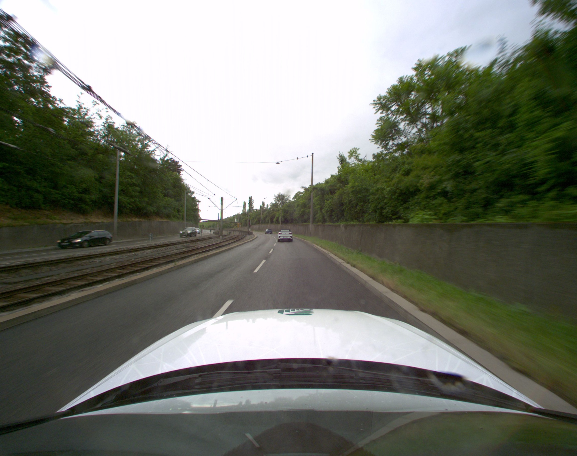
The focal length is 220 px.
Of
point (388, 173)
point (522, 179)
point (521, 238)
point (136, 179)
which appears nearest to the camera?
point (521, 238)

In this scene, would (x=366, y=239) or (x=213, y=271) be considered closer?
(x=213, y=271)

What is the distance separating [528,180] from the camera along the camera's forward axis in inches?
176

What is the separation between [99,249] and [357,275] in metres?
20.0

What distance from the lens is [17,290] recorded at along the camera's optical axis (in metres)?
5.86

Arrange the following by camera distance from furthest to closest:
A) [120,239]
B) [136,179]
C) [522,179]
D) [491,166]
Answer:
1. [136,179]
2. [120,239]
3. [491,166]
4. [522,179]

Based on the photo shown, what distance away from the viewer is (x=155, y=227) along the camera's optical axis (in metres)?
38.8

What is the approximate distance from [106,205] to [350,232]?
31.9 metres

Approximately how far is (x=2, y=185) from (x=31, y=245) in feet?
17.5

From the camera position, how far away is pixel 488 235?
3.86 m

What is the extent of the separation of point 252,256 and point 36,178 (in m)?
24.0

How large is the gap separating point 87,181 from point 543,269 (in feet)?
111

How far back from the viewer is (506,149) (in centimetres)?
545

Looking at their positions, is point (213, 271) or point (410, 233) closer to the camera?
point (410, 233)

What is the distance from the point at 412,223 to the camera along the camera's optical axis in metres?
6.39

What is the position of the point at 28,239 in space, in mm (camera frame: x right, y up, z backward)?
(-20725, -1018, -16928)

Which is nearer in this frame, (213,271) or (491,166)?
(491,166)

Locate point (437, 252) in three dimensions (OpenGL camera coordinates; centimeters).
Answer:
(346, -61, -516)

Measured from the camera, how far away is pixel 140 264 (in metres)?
10.6

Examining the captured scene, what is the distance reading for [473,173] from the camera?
5684mm

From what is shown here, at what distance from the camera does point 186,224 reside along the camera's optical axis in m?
60.3

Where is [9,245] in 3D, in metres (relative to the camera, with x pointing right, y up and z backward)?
(-20.54, -1.37, -15.65)

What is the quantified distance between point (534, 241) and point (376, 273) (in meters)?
3.15
